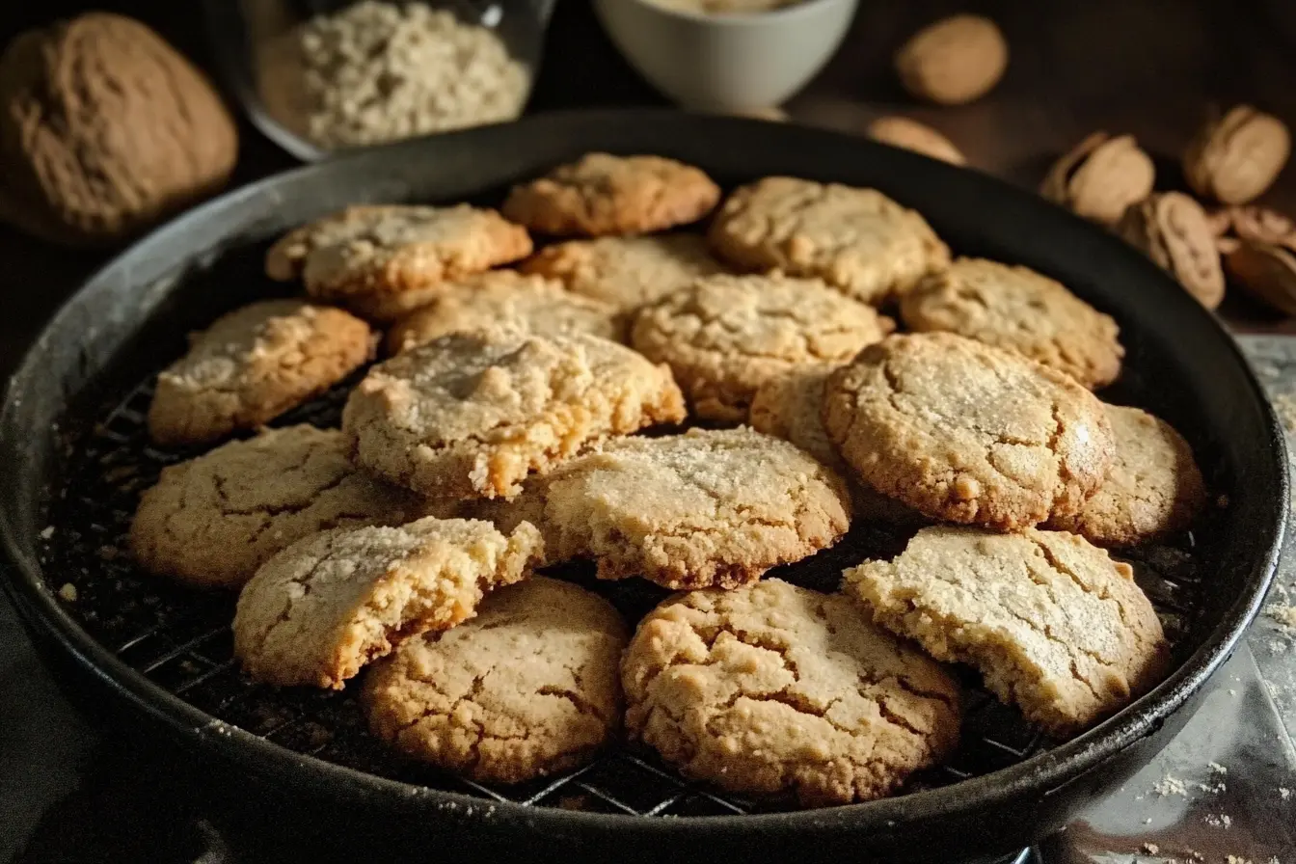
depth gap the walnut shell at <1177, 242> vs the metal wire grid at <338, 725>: 0.153 m
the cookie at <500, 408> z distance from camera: 0.403 m
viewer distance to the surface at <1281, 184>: 0.617 m
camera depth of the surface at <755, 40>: 0.589 m
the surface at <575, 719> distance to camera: 0.371 m
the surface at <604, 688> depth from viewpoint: 0.379 m
